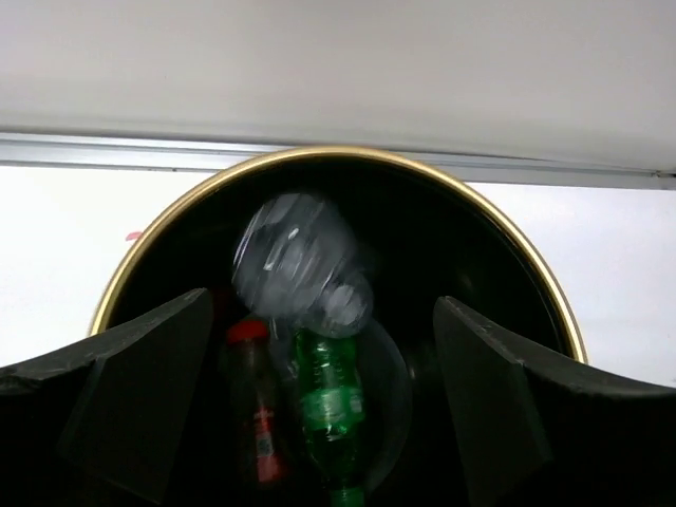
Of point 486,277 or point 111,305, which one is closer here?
point 111,305

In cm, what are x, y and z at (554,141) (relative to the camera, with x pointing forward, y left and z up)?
(54.4, -28.5, 15.4)

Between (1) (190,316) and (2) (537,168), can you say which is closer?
(1) (190,316)

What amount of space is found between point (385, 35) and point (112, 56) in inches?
10.54

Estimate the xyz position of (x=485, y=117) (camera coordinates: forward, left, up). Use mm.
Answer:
(500, -178, 169)

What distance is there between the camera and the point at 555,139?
1.777 ft

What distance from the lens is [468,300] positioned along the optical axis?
26.2cm

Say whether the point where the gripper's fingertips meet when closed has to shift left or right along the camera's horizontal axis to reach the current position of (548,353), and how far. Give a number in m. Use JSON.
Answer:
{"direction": "right", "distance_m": 0.053}

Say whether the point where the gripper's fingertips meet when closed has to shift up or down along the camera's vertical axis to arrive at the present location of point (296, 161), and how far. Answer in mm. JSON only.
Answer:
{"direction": "up", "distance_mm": 67}

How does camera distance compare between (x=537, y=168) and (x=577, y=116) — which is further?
(x=537, y=168)

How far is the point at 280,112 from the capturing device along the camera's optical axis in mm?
485

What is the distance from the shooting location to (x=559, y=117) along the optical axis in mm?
502

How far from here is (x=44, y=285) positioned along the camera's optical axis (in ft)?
1.40

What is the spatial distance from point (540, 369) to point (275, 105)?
17.87 inches

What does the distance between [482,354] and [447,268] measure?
17.1 cm

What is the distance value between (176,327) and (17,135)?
1.716 feet

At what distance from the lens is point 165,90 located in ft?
1.47

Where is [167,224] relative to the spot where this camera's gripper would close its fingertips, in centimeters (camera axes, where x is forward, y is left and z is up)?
(4.0, 7.2, 3.2)

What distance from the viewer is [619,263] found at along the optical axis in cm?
53.5

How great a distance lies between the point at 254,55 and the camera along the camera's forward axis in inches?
16.08

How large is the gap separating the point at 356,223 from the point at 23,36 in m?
0.37

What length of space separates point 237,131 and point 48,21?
207 mm

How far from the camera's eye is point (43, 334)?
407 mm

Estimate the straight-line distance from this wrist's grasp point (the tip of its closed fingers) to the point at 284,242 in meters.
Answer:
0.10

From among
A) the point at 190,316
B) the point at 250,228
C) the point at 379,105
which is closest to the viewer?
the point at 190,316

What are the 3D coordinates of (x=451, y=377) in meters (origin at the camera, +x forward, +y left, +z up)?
(0.128, -0.035, -0.037)

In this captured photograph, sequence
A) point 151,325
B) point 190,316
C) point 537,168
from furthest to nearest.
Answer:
1. point 537,168
2. point 190,316
3. point 151,325
